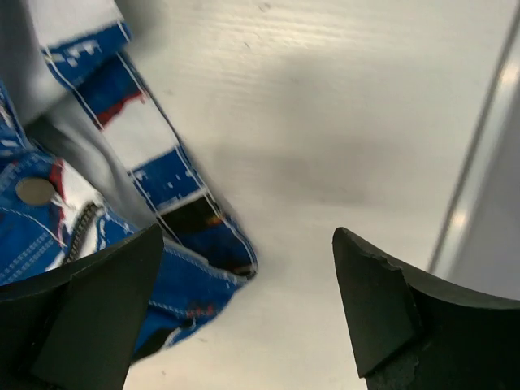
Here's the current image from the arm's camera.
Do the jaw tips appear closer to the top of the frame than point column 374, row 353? yes
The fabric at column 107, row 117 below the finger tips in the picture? no
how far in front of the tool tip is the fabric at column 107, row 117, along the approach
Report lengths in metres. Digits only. 0.077
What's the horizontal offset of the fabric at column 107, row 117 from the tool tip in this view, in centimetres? left by 8.7
